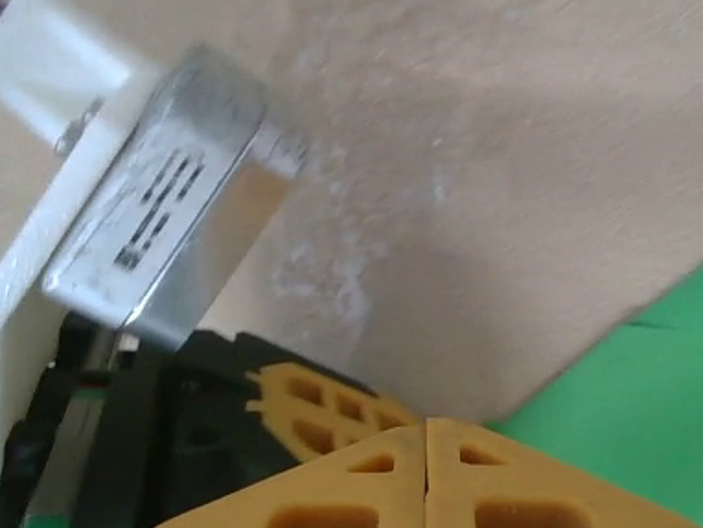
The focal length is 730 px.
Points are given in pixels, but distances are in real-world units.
What's the as-the-crow-flies distance from pixel 322,221 to pixel 619,212? Reply in plain English.
Estimated: 9.2 centimeters.

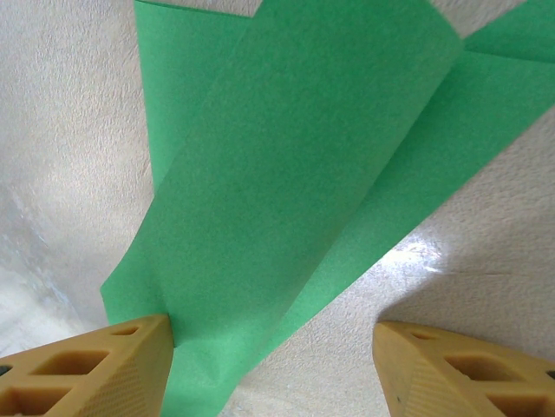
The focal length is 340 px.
What's the as-the-crow-flies distance from pixel 51,64 to pixel 185,280? Reply in plain English.
Estimated: 7.3 centimeters.

